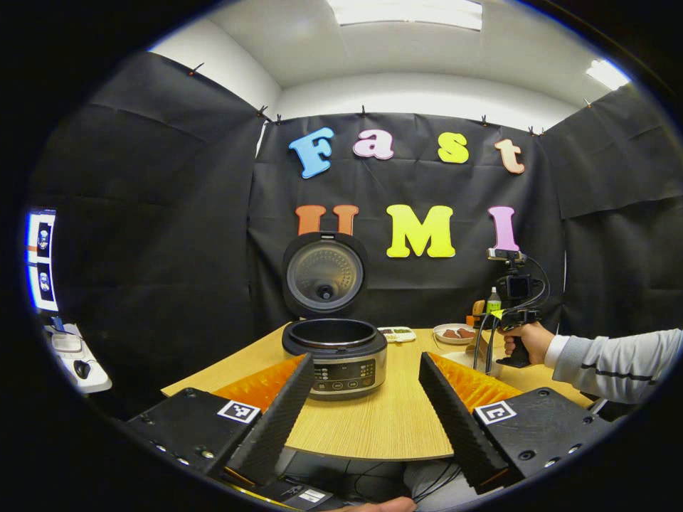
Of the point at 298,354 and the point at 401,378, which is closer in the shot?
the point at 298,354

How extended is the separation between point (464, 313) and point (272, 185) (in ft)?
4.371

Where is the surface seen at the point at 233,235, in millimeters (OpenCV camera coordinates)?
(-573, -124, 1090)

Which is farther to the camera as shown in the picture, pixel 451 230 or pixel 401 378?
pixel 451 230

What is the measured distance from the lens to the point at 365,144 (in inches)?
46.23

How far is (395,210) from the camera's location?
114.7 cm

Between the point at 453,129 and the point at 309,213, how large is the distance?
3.531 ft

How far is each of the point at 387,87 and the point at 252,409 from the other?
7.153ft

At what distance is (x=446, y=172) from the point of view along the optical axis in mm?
1098

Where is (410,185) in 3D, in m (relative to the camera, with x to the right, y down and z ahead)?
(0.363, -0.437, 1.139)

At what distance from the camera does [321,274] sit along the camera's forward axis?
2.003 feet

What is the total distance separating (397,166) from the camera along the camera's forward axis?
1.149 meters

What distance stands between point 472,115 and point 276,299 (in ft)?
6.124

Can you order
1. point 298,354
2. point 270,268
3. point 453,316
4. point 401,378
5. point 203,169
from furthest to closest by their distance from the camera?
1. point 270,268
2. point 453,316
3. point 203,169
4. point 401,378
5. point 298,354

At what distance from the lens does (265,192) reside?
3.955 ft

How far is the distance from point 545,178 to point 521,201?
334mm

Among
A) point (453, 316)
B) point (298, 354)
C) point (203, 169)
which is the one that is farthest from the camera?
point (453, 316)

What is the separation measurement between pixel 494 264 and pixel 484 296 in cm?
21.1

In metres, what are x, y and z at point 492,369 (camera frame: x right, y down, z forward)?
(0.361, 0.325, 0.401)

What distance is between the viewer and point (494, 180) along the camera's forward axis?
40.56 inches

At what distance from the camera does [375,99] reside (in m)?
1.381

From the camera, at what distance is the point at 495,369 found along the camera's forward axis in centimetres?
40.1
